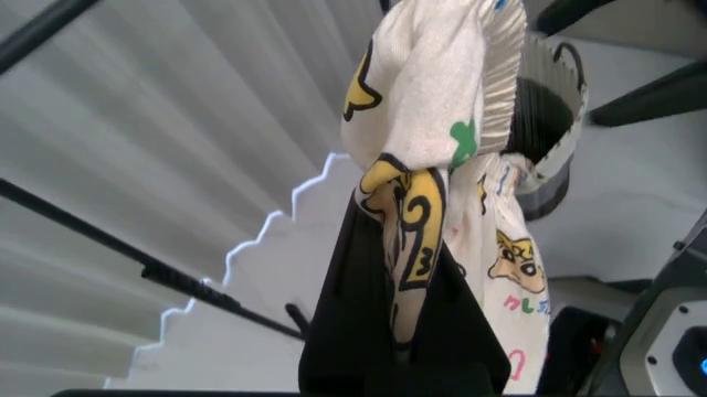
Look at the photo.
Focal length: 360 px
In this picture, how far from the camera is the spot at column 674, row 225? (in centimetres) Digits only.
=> 103.8
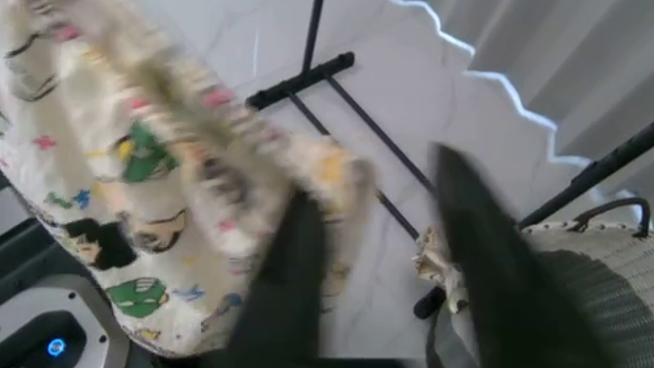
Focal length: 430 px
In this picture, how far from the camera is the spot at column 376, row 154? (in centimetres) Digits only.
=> 123.0
